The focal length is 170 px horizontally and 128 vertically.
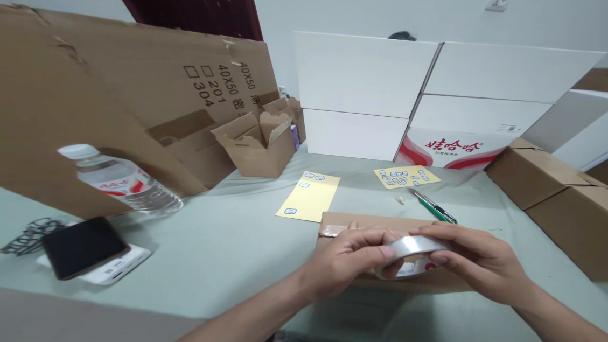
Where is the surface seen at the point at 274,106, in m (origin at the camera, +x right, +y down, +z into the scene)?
(-0.103, -0.319, 0.691)

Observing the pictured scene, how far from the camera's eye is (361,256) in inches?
4.98

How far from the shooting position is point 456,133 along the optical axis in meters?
0.44

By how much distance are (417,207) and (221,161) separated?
2.003ft

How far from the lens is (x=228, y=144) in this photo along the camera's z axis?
1.621 feet

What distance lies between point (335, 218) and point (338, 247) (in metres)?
0.11

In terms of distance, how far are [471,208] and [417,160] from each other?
0.28 metres

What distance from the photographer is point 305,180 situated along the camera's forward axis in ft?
1.79

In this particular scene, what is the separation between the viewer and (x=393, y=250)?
0.14m

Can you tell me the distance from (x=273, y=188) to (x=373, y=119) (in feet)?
2.80

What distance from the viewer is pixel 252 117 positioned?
24.44 inches

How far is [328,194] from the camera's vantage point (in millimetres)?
493

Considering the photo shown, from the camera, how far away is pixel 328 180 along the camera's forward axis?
54.1 cm

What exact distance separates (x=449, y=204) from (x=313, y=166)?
466 millimetres

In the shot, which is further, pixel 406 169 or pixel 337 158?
pixel 337 158

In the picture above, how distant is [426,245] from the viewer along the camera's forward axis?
133 mm

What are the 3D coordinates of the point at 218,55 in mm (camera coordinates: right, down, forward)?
(-204, -384, 501)

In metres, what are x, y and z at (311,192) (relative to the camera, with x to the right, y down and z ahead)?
(0.024, 0.082, 0.507)

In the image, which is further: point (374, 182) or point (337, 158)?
point (337, 158)

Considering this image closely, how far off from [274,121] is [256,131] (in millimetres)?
83
